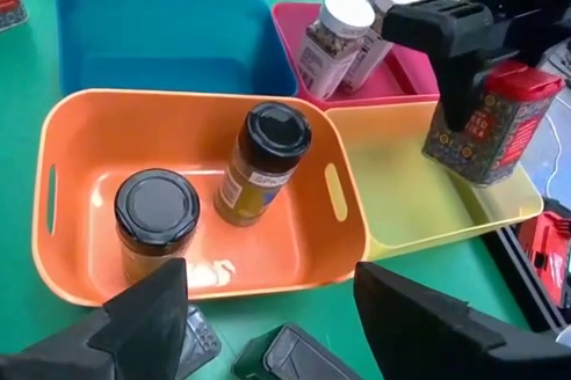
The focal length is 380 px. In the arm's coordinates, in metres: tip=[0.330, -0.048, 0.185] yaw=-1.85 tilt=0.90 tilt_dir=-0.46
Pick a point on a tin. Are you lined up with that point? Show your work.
Tin: pixel (491, 122)
Spot straight below the gripper: (215, 340)
Offset right in the image: about 0.194 m
Offset up in the image: about 0.155 m
Image right, in the arm's axes = (cos(yaw), sin(yaw)) = (cos(-1.85), sin(-1.85)) = (-0.276, -0.961)
Image up, in the arm's axes = (-sin(yaw), cos(yaw)) = (0.961, -0.276)
Move = offset right * image right + offset up * image up = 0.194 * (-0.276, -0.961) + 0.155 * (0.961, -0.276) = (0.095, -0.229) m
New position = tip + move = (0.330, -0.048) + (0.095, -0.229) = (0.425, -0.277) m
Distance to move = sqrt(0.095^2 + (-0.229)^2) = 0.248 m
Lined up (within 0.02 m)? 0.248 >= 0.02, so no
